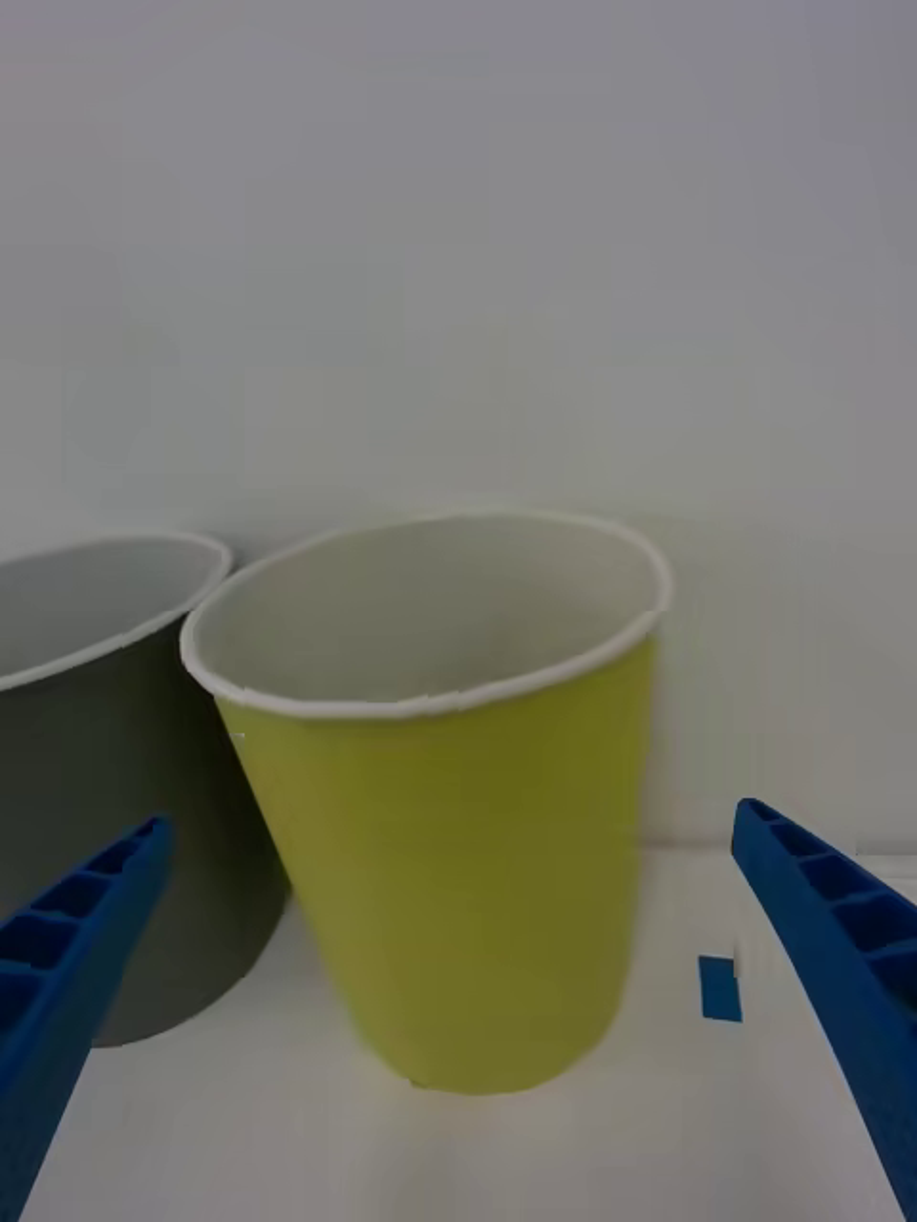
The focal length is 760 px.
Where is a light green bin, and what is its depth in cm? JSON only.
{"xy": [461, 860], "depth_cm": 27.5}
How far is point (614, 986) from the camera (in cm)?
36.5
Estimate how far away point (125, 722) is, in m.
0.325
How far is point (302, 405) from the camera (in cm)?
41.0
